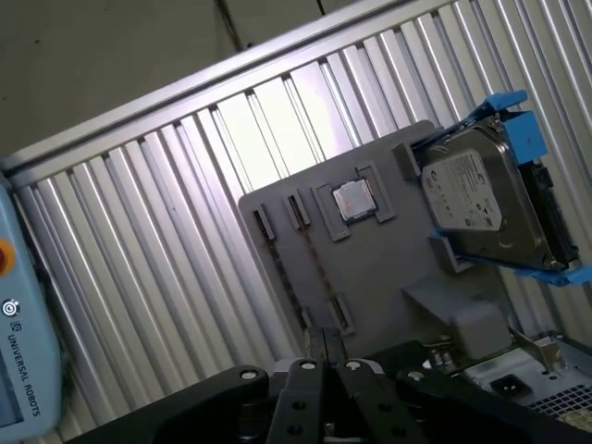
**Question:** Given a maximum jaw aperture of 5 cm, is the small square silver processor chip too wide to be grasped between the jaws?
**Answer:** nope

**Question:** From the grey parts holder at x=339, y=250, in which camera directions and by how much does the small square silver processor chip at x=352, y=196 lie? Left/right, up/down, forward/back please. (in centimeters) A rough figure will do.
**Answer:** 1 cm right, 5 cm up, 1 cm back

